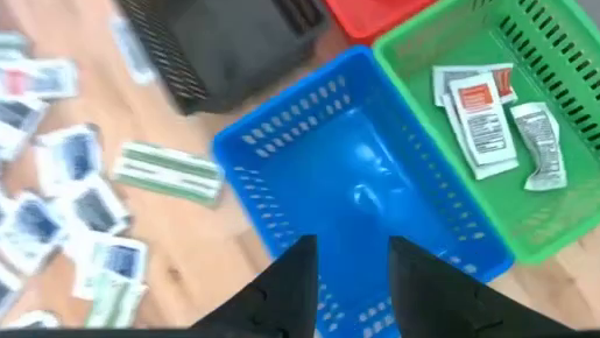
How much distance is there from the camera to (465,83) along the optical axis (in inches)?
10.35

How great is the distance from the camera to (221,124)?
298 millimetres

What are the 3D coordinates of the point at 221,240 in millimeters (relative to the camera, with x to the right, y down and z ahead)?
(-57, 53, 279)

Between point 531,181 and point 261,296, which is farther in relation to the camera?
point 531,181

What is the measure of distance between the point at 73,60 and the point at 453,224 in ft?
1.084

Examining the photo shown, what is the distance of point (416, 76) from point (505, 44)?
67 mm

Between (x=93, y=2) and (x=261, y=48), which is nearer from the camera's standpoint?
(x=261, y=48)

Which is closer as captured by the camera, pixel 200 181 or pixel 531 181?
pixel 531 181

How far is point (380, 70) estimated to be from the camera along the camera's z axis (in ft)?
0.746

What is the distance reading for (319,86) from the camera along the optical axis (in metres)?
0.240

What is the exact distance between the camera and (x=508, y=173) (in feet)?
0.837

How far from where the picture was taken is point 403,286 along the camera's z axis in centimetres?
8.7

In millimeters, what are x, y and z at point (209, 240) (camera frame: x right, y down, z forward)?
(-67, 53, 281)

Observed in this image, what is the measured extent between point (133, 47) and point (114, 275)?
18.5 cm

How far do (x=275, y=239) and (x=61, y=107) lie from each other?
8.98 inches

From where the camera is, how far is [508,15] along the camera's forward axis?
10.14 inches

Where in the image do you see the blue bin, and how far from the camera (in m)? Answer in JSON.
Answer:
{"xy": [351, 184], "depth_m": 0.271}

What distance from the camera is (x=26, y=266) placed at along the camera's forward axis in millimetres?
298
